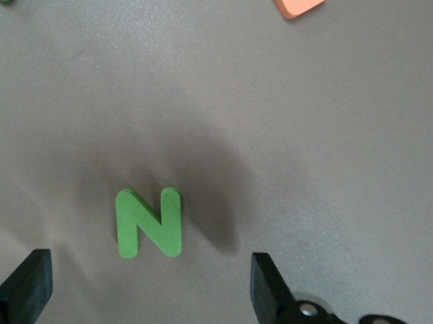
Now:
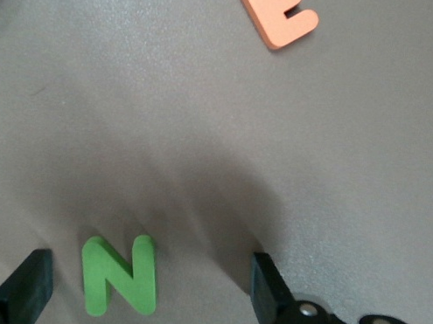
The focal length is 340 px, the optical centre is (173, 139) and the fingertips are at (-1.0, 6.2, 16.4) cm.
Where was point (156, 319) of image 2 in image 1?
[180, 262]
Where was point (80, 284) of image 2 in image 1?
[112, 231]
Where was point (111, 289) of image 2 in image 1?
[142, 234]
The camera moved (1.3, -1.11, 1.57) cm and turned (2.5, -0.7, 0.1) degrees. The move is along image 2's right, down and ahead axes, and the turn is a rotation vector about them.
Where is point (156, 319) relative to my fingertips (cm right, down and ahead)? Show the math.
Same point in image 1: (180, 262)
Lens distortion: small
Corrected for the turn = (180, 262) rotated by (-2.5, 0.7, -0.1) degrees = (185, 279)
Shift in y = 279 - 319 = -40 px
Pixels from centre = 279 - 139 = 140 px
Depth = (focal length * move down - pixels from centre * move ahead) / shift = (340 * (-1.11) - 140 * 1.57) / (-40) = (-377.4 - 219.8) / (-40) = -597.2 / (-40) = 14.9 cm
Right of the camera = (x - centre x) * depth / focal length = (156 - 173) * 14.9 / 340 = -0.7 cm
Down from the camera = (y - centre y) * depth / focal length = (319 - 139) * 14.9 / 340 = 7.9 cm
Offset = (right, down, depth) - fingertips = (-0.7, 7.9, 14.9) - (-1.0, 6.2, 16.4) = (0.3, 1.7, -1.5) cm
Between the fingers? maybe
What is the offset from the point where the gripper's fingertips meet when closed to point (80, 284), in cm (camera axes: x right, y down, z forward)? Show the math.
Same point in image 1: (112, 231)
Lens distortion: small
Corrected for the turn = (112, 231) rotated by (-2.5, 0.7, -0.1) degrees = (116, 247)
Shift in y = 247 - 284 = -37 px
Pixels from centre = 247 - 139 = 108 px
Depth = (focal length * move down - pixels from centre * move ahead) / shift = (340 * (-1.11) - 108 * 1.57) / (-37) = (-377.4 - 169.56) / (-37) = -546.96 / (-37) = 14.8 cm
Right of the camera = (x - centre x) * depth / focal length = (80 - 173) * 14.8 / 340 = -4.0 cm
Down from the camera = (y - centre y) * depth / focal length = (284 - 139) * 14.8 / 340 = 6.3 cm
Offset = (right, down, depth) - fingertips = (-4.0, 6.3, 14.8) - (-1.0, 6.2, 16.4) = (-3.0, 0.1, -1.6) cm
Between the fingers? maybe
